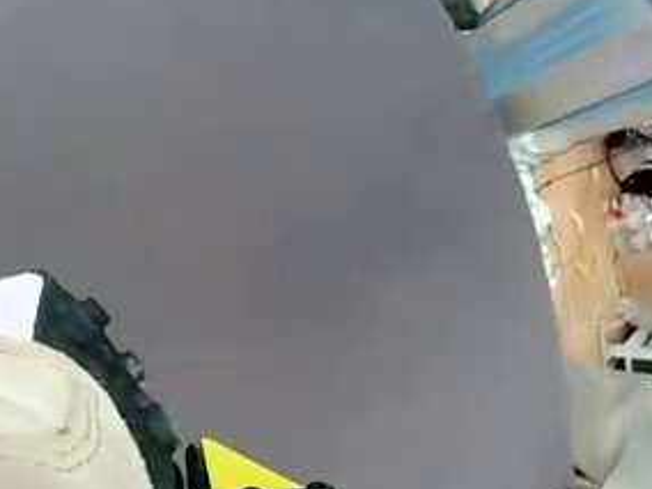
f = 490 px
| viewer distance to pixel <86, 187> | 373 millimetres |
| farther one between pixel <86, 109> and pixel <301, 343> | Pixel <301, 343> |
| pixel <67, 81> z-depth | 374 millimetres |
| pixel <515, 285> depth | 570 millimetres |
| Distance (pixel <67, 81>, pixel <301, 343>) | 322 millimetres |
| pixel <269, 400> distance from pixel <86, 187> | 251 millimetres |
